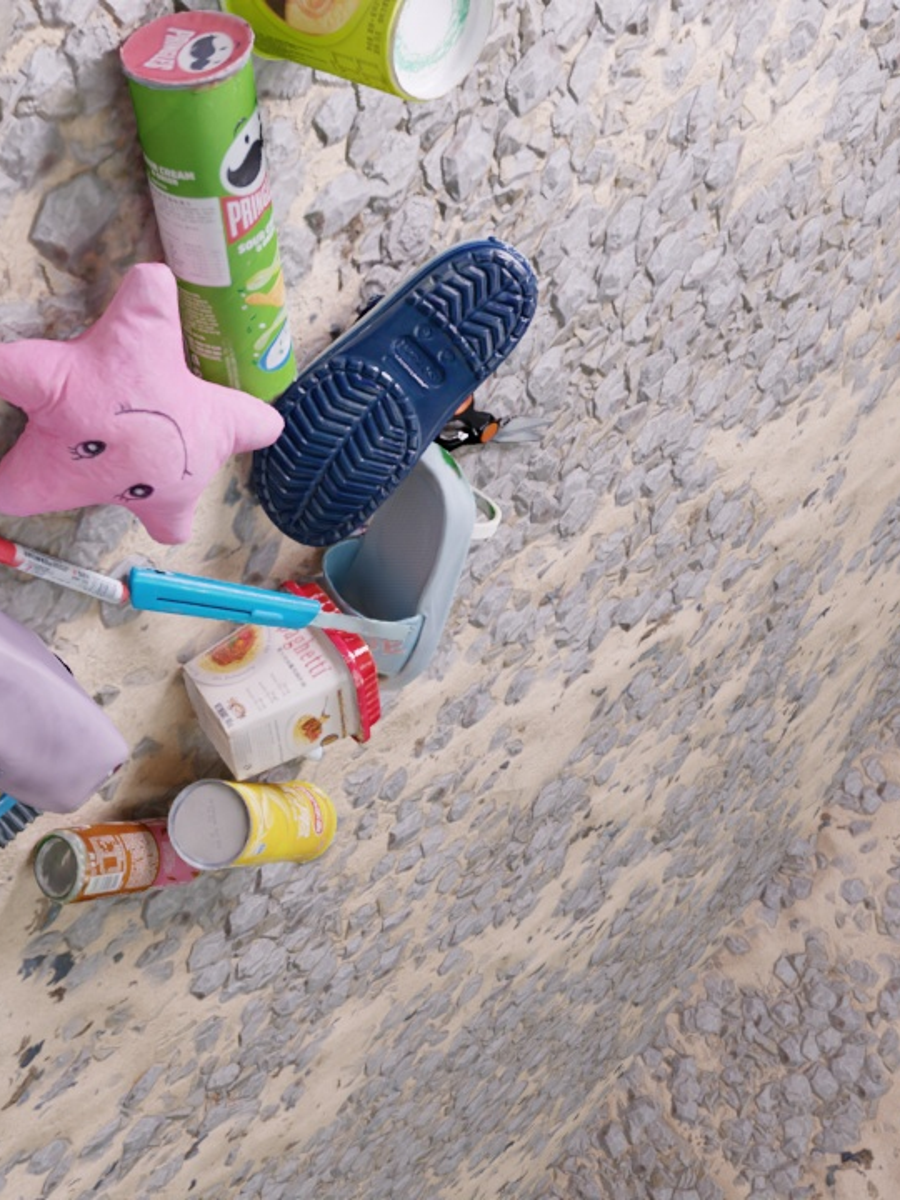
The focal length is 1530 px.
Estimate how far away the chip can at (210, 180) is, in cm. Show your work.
Edges: (182, 12), (232, 388)
Actual span across the line of sight: about 22.0 cm
Apparent span = sqrt((232 - 182)^2 + (388 - 12)^2) = 379 px
Distance from the camera = focal length * actual span / apparent span = 1530 * 22.0 / 379 = 88.8 cm
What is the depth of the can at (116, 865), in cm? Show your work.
Edges: (33, 874), (175, 850)
Actual span across the line of sight: about 11.3 cm
Apparent span = sqrt((175 - 33)^2 + (874 - 850)^2) = 144 px
Distance from the camera = focal length * actual span / apparent span = 1530 * 11.3 / 144 = 120.1 cm
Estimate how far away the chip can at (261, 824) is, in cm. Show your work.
Edges: (165, 824), (336, 824)
Actual span across the line of sight: about 14.0 cm
Apparent span = 336 - 165 = 171 px
Distance from the camera = focal length * actual span / apparent span = 1530 * 14.0 / 171 = 125.3 cm
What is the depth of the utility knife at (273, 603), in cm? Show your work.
Edges: (126, 586), (418, 634)
Actual span across the line of sight: about 21.2 cm
Apparent span = sqrt((418 - 126)^2 + (634 - 586)^2) = 296 px
Distance from the camera = focal length * actual span / apparent span = 1530 * 21.2 / 296 = 109.6 cm
